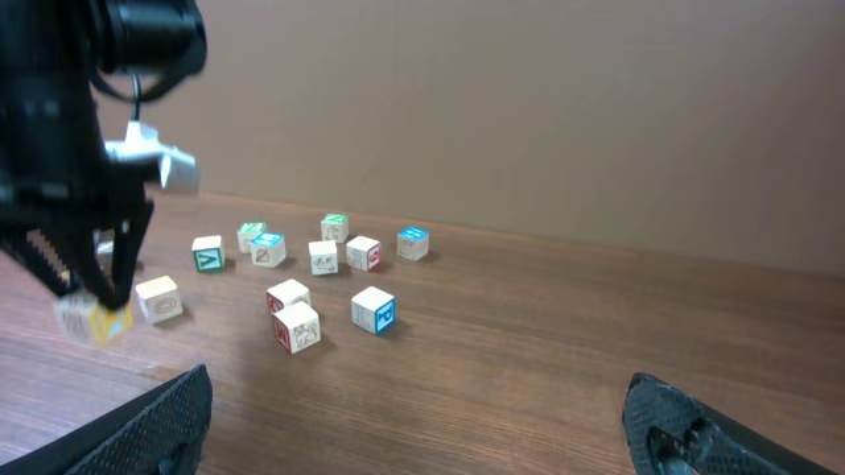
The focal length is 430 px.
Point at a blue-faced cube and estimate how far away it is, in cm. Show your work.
Pixel: (374, 302)
Edges: (352, 299), (394, 320)
Apparent size = √((394 − 352)² + (320 − 299)²) = 47 px
Physical size ≈ 4.5 cm
Distance = focal length × physical size / apparent size = 430 × 4.5 / 47 = 41.2 cm
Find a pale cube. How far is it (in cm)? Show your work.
Pixel: (160, 301)
Edges: (153, 279), (165, 318)
Apparent size = √((165 − 153)² + (318 − 279)²) = 41 px
Physical size ≈ 3.9 cm
Distance = focal length × physical size / apparent size = 430 × 3.9 / 41 = 40.9 cm
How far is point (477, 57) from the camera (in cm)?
54.4
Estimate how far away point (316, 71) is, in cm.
60.5
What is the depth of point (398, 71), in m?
0.58
